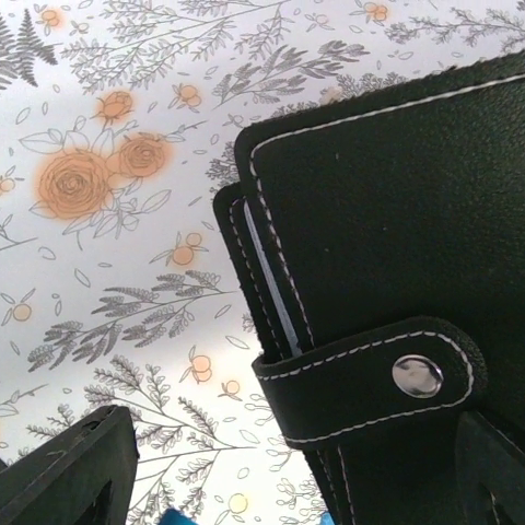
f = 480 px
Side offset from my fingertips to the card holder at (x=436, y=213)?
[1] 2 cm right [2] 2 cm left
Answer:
1
